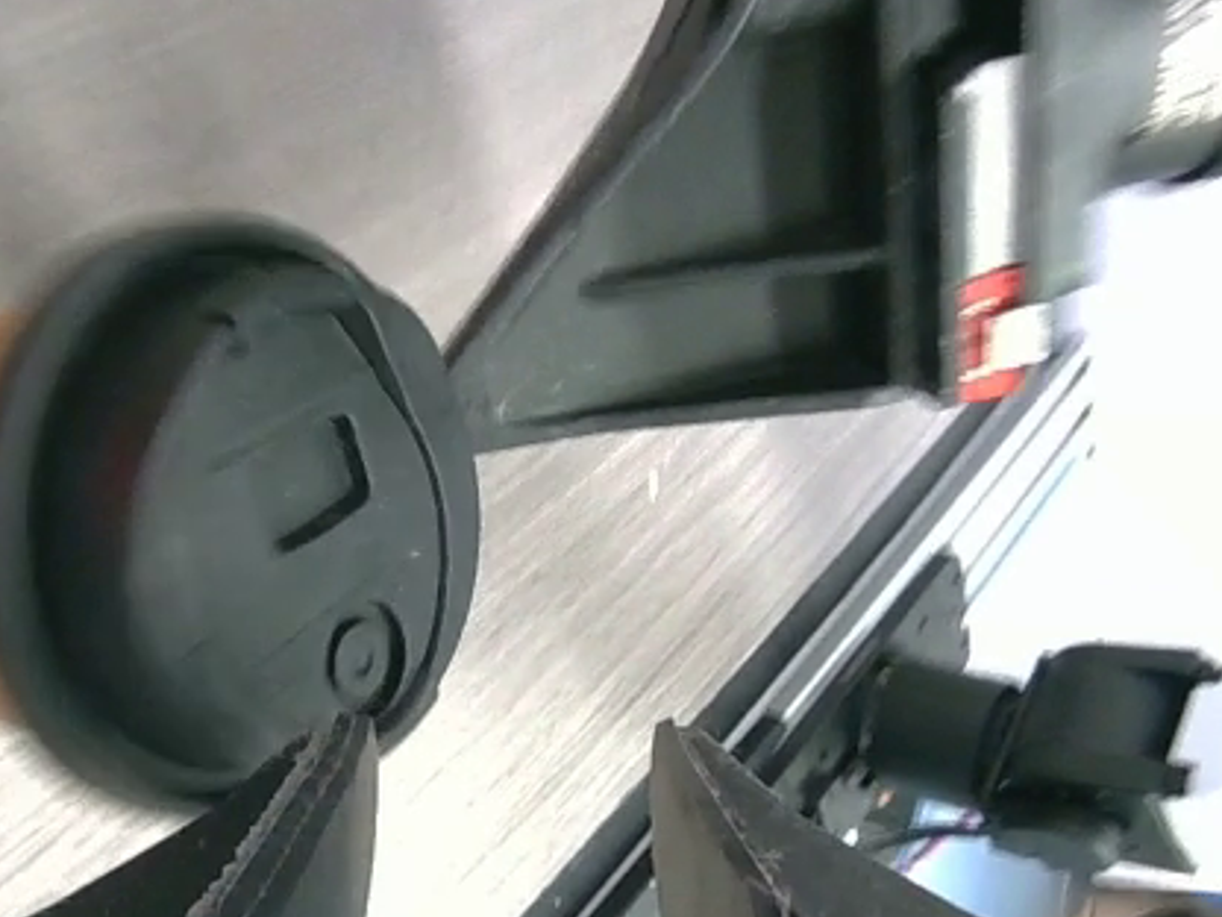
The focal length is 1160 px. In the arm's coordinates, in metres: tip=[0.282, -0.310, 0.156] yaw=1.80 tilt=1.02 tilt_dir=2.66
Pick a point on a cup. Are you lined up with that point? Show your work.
Cup: pixel (192, 548)
Spot straight below the gripper: (367, 699)
Error right in the picture ≈ -0.030 m
Error up in the picture ≈ 0.025 m
Picture right, in the arm's axes = (cos(yaw), sin(yaw)) = (cos(1.80), sin(1.80)) = (-0.227, 0.974)
Picture up, in the arm's axes = (-sin(yaw), cos(yaw)) = (-0.974, -0.227)
Move = error right × picture right + error up × picture up = -0.030 × (-0.227, 0.974) + 0.025 × (-0.974, -0.227) = (-0.018, -0.035) m
New position = tip + move = (0.282, -0.310) + (-0.018, -0.035) = (0.264, -0.345) m
Length of the move = √((-0.018)² + (-0.035)²) = 0.039 m
Lined up (within 0.02 m)? 0.039 ≥ 0.02, so no
